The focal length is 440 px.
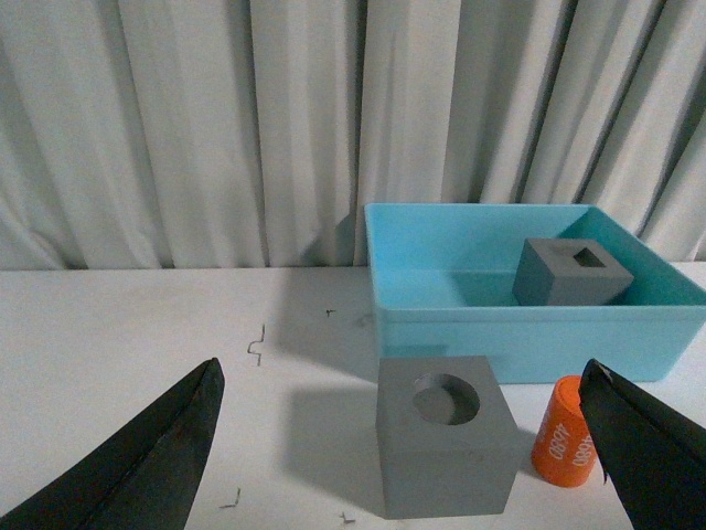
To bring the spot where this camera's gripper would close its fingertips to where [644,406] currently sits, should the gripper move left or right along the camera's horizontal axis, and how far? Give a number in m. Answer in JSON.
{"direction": "right", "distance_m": 0.046}

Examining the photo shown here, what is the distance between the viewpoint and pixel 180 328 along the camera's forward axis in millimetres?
523

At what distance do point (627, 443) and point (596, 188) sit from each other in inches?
23.40

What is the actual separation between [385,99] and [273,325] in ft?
0.96

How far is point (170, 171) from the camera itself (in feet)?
1.79

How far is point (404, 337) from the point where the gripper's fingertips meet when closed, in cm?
30.2

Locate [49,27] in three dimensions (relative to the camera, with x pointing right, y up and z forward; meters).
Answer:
(-0.313, 0.252, 0.450)

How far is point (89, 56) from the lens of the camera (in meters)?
0.47

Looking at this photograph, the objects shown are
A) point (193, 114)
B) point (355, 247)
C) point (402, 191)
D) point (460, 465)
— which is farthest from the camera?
point (355, 247)

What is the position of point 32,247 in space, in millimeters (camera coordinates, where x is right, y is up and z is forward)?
(-440, 33, 599)

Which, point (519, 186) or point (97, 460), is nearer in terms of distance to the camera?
point (97, 460)

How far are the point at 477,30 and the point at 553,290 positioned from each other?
300mm

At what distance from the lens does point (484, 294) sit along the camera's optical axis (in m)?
0.58

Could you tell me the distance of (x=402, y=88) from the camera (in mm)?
494

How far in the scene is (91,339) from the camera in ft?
1.66

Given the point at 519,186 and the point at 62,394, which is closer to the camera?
the point at 62,394

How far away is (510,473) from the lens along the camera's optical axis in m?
0.30

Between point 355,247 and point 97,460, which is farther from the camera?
point 355,247

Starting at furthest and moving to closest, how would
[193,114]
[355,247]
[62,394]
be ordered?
[355,247] > [193,114] > [62,394]

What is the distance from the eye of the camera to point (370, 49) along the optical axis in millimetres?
474

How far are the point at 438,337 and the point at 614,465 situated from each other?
0.31 m

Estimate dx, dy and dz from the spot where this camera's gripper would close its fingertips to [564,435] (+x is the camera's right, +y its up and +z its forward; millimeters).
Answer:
(148, -100, 222)

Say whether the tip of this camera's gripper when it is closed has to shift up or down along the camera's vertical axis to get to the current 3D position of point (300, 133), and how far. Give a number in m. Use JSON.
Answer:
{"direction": "up", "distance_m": 0.186}

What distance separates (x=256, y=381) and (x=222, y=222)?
0.24m

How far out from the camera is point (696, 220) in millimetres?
617

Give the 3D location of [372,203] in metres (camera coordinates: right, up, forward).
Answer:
(0.026, 0.089, 0.581)

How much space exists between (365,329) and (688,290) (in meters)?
0.33
